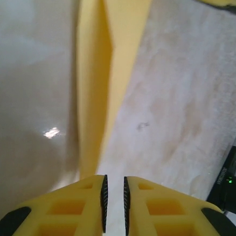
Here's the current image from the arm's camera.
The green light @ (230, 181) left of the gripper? No.
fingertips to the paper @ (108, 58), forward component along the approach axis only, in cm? 4.0 cm.
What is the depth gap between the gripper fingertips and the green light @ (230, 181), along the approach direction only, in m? 0.204 m.
